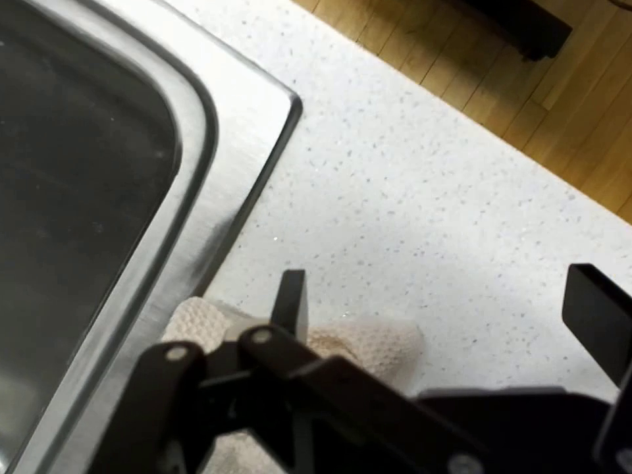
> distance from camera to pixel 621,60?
102.3 cm
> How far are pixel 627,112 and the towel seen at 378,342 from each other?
106.3 cm
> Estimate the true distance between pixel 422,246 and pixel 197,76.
16.7 cm
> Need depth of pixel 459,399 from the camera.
9.4 cm
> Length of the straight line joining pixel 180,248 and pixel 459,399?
23.5 cm
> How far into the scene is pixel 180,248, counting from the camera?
30.0 cm
